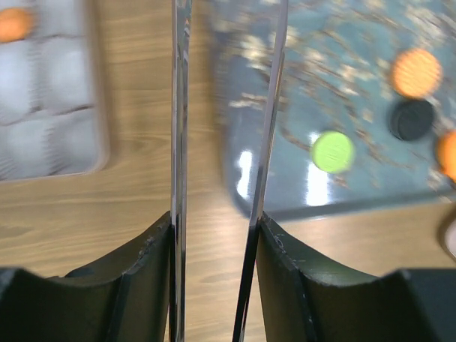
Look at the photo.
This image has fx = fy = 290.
### To line the black disc cookie at (413, 116) up vertically with the green disc cookie at (333, 149) in the picture, must the black disc cookie at (413, 116) slide to the right?
no

### If the orange fish cookie at (416, 74) were moved to the other side of the green disc cookie at (333, 149), which way would it travel in the picture, right or left?
left

### Would turning the camera left reduce the error in centring the orange fish cookie at (416, 74)?
no

### To get the black disc cookie at (413, 116) centred in the shot as soon as possible, should the camera turn left or right?
right

